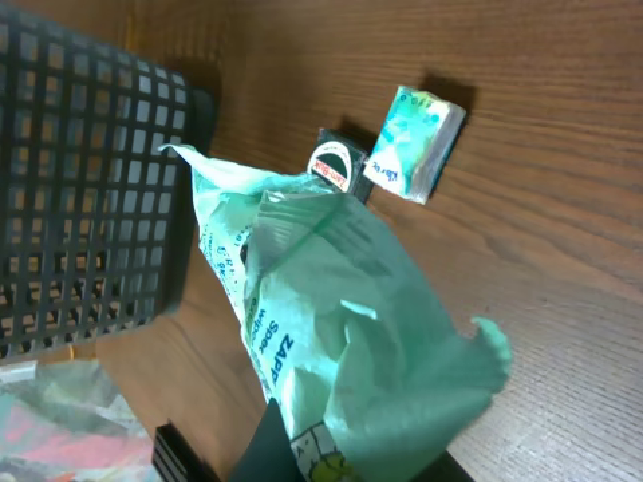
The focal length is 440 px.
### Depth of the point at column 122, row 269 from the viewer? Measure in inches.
21.3 inches

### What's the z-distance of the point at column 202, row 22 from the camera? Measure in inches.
23.7 inches

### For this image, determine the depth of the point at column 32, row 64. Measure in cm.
40.5 centimeters

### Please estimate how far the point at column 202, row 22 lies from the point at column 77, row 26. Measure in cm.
32.8 centimeters

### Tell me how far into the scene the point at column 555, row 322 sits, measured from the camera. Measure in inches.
10.4 inches

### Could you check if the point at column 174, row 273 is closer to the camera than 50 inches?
Yes

